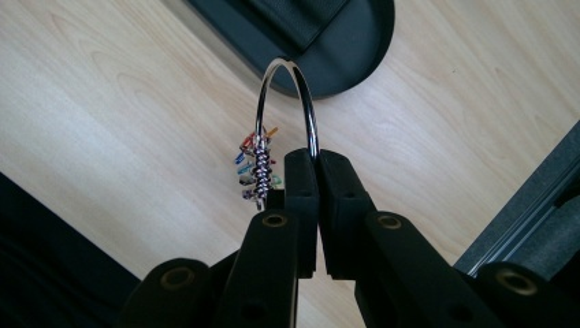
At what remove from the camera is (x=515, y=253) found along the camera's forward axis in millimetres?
1171

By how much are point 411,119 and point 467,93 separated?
0.07 metres

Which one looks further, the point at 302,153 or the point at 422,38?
the point at 422,38

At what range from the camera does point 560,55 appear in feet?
1.13

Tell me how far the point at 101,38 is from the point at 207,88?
105 mm

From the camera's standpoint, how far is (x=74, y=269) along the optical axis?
0.33m

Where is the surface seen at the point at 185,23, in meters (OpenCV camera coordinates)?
(-0.101, -0.135, 0.286)

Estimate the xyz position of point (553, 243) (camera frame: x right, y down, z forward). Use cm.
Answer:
(105.7, 32.2, 118.3)

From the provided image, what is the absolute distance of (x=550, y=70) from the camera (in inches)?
13.59

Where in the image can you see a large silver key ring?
(287,103)

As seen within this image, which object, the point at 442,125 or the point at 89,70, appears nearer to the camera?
the point at 89,70

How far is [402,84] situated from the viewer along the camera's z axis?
12.64 inches

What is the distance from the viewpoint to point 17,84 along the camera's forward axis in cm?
27.0

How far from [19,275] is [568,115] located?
0.66 meters

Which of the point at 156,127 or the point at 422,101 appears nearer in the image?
the point at 156,127

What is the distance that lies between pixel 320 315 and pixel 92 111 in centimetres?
31.3

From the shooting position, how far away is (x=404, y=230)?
0.07 m

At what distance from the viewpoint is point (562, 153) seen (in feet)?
3.77
